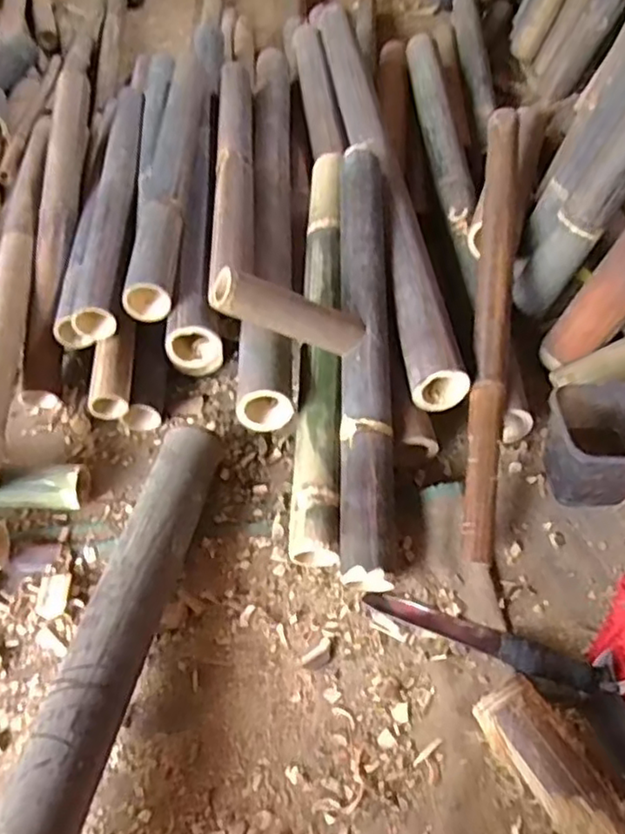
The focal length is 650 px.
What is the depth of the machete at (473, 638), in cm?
72.0
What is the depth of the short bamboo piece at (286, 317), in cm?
82.0
